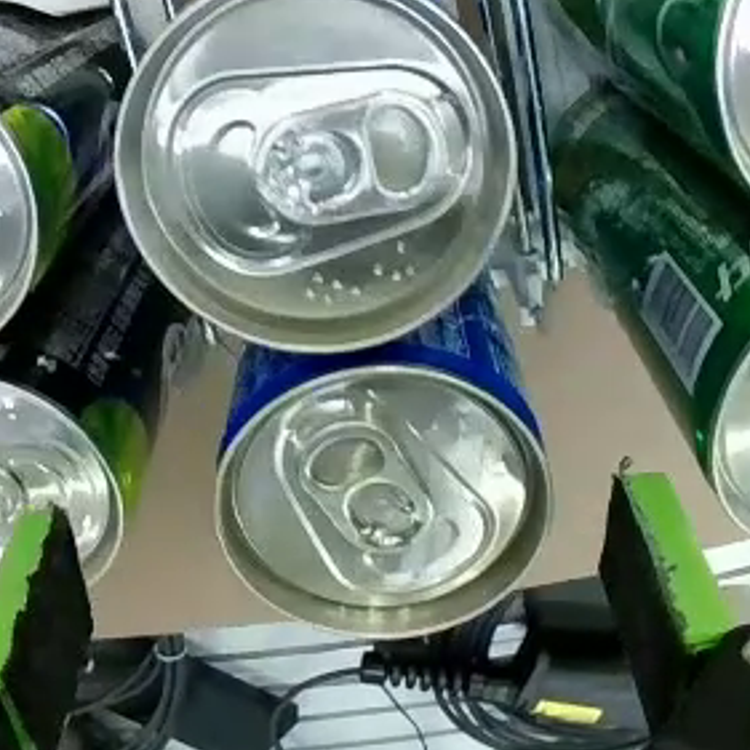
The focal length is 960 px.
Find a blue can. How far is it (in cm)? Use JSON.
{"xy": [385, 505], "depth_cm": 14.3}
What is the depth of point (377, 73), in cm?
11.8
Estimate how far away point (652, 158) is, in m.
0.193
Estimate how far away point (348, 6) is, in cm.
11.5
